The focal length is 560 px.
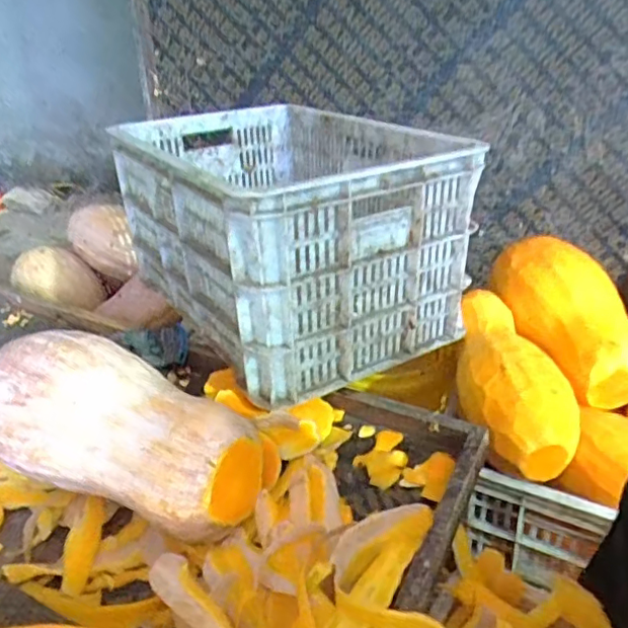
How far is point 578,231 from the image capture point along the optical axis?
4.578 feet

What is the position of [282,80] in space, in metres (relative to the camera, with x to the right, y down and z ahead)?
(-0.036, -0.264, 0.638)

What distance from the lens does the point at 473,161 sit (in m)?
0.71

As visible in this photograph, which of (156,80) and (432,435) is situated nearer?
(432,435)

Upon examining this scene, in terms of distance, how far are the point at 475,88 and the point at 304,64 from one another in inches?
36.67

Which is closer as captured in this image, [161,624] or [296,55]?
[161,624]

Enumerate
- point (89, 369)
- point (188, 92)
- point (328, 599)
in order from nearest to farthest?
point (328, 599), point (89, 369), point (188, 92)

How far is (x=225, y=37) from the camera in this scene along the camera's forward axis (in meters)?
1.61

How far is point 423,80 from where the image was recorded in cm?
143.2

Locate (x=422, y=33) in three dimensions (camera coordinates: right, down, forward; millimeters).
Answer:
(272, -700, 1412)

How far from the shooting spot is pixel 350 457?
690mm

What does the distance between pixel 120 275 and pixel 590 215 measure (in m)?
1.12

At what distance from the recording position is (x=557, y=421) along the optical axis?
0.68 metres

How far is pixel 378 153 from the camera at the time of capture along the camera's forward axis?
3.078 feet

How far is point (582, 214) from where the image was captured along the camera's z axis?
1.38 metres

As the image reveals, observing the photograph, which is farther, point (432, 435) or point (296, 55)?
point (432, 435)

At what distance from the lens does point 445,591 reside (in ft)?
1.88

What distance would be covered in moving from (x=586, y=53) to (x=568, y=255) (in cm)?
65.8

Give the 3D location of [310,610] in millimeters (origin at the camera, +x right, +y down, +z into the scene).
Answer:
(-3, 242, 462)

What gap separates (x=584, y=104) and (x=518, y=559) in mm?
1040

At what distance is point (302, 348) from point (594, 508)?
0.39 metres

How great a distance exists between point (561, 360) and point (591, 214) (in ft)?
2.32

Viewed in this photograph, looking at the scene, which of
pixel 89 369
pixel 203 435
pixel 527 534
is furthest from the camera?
pixel 527 534
